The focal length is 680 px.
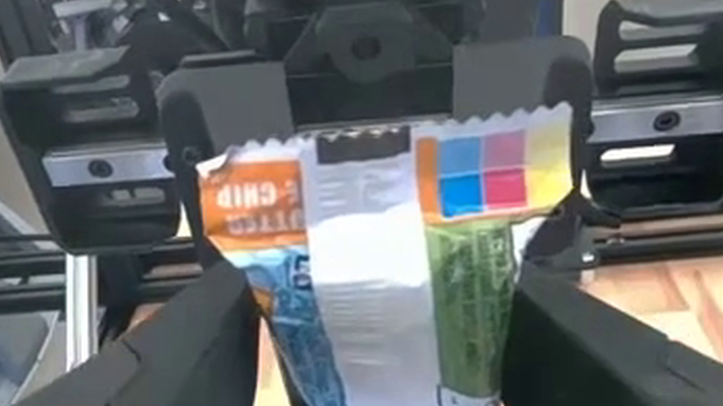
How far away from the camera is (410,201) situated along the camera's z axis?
3.02 inches

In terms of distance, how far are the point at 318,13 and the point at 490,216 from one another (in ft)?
0.320

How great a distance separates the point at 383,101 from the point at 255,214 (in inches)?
3.54

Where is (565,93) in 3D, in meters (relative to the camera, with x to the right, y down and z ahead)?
(0.042, -0.023, 0.142)

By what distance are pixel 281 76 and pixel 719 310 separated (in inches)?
19.96

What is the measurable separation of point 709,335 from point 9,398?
0.978 meters

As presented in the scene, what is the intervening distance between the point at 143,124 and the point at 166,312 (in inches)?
4.07

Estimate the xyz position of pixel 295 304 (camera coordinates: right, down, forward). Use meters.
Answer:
(-0.008, 0.013, 0.084)

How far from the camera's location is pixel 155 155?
171 mm

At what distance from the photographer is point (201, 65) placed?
0.147m

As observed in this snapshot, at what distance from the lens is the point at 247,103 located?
14.4 cm

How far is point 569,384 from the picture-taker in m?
0.083

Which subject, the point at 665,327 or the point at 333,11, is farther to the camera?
the point at 665,327

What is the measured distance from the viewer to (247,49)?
0.158m

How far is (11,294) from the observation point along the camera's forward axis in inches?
25.55

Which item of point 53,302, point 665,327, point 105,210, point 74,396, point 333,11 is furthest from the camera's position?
point 53,302

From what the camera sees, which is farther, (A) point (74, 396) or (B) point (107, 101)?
(B) point (107, 101)

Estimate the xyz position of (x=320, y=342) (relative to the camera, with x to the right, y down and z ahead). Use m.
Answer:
(-0.005, 0.017, 0.085)

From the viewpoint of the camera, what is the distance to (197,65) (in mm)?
147

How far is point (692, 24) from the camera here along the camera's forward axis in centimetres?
15.4

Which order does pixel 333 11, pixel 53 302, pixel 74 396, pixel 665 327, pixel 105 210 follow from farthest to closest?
1. pixel 53 302
2. pixel 665 327
3. pixel 105 210
4. pixel 333 11
5. pixel 74 396

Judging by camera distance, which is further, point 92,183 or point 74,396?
point 92,183

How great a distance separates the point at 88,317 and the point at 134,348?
1.771 ft
